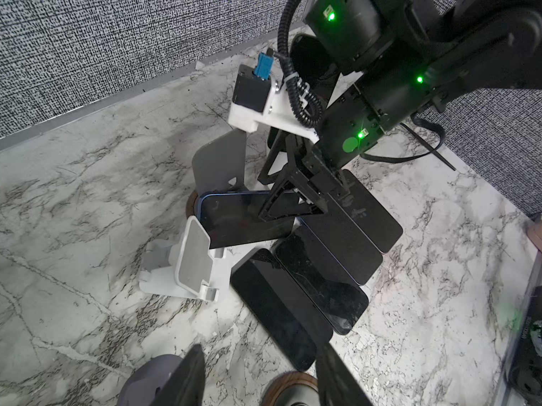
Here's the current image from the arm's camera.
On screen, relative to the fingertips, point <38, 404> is lower.
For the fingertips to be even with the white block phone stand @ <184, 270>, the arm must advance 123 millimeters.
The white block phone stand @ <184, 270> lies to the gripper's left.
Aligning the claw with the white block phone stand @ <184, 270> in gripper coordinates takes 69 millimeters to the left and 54 millimeters down.
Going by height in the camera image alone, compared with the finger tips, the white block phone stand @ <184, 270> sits higher.
